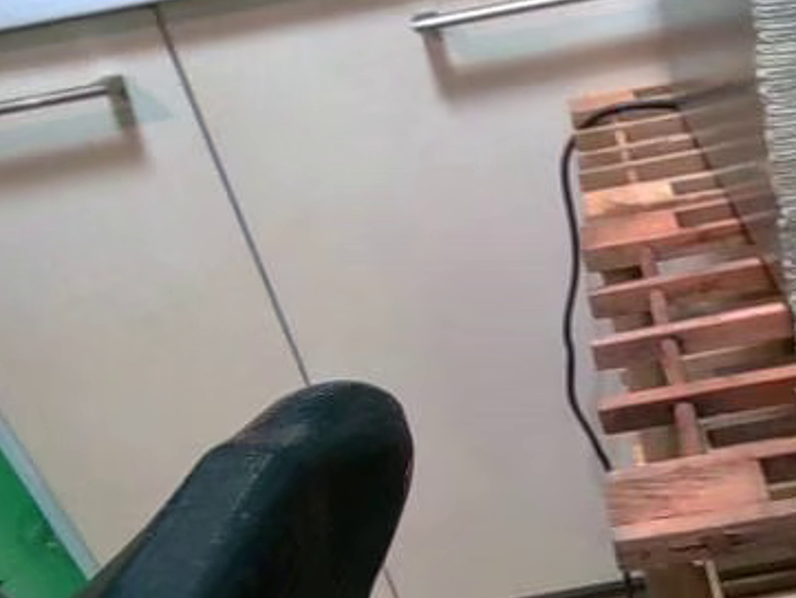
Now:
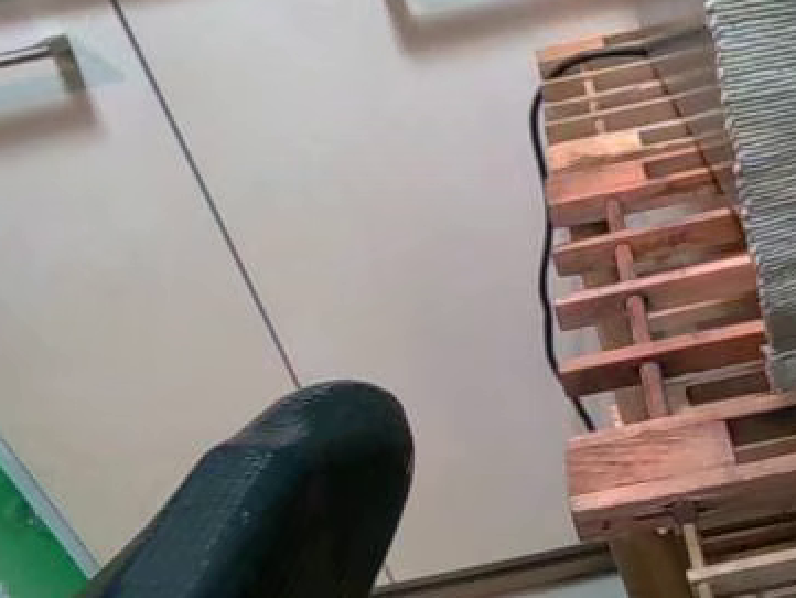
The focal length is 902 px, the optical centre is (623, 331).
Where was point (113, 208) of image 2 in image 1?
[154, 240]
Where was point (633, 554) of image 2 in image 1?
[667, 586]
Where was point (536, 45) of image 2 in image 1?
[569, 96]
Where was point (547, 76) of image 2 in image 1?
[580, 125]
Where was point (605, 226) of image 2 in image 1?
[638, 271]
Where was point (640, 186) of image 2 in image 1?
[673, 234]
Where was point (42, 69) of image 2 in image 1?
[98, 106]
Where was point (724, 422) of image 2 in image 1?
[758, 461]
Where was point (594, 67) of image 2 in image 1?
[626, 118]
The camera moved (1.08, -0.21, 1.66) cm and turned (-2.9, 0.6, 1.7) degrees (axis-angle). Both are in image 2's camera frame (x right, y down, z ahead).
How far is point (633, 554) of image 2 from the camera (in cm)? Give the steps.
Same point in image 1: (667, 586)
Lens distortion: small
With the camera's turn undone = (667, 586) rotated by (2.9, -0.6, -1.7) degrees = (664, 536)
Parallax in x = 664 − 633 = 31 px
Pixels from centre = 664 − 623 = 41 px
Depth = (focal length × move right − pixels from centre × move ahead) / parallax = (902 × 1.08 − 41 × 1.66) / 31 = (974.16 − 68.06) / 31 = 906.1 / 31 = 29.2 cm
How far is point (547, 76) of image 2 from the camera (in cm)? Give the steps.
Same point in image 1: (580, 125)
Lens distortion: small
With the camera's turn undone = (580, 125) rotated by (2.9, -0.6, -1.7) degrees = (563, 78)
Parallax in x = 563 − 547 = 16 px
Pixels from centre = 563 − 623 = -60 px
Depth = (focal length × move right − pixels from centre × move ahead) / parallax = (902 × 1.08 − (-60) × 1.66) / 16 = (974.16 − (-99.6)) / 16 = 1073.76 / 16 = 67.1 cm
